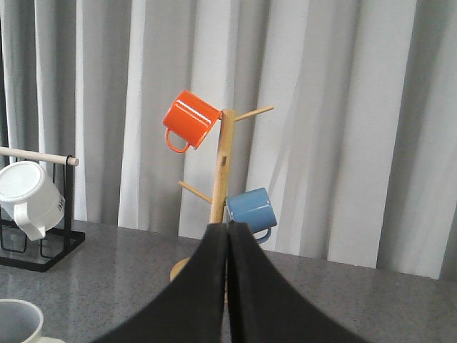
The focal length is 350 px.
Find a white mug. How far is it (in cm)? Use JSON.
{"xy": [31, 198], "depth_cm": 53.2}
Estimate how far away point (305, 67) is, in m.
0.639
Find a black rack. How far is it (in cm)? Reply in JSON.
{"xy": [61, 241], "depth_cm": 67.1}
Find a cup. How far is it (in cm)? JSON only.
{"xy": [191, 118], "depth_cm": 52.6}
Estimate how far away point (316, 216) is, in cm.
71.7
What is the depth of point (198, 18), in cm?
66.7
